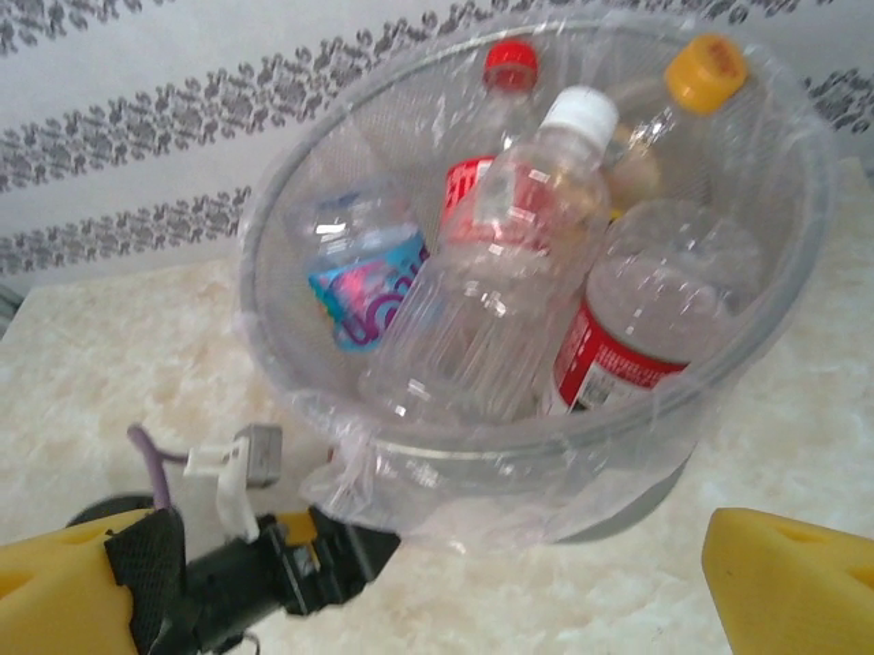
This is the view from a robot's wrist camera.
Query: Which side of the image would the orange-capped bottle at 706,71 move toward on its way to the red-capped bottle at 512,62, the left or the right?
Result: left
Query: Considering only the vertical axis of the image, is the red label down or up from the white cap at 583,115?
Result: down
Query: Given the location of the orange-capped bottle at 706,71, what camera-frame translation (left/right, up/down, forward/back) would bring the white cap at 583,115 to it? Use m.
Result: 0.053 right, 0.019 up, 0.001 back
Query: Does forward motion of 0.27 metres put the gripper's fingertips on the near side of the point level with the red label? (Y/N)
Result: N
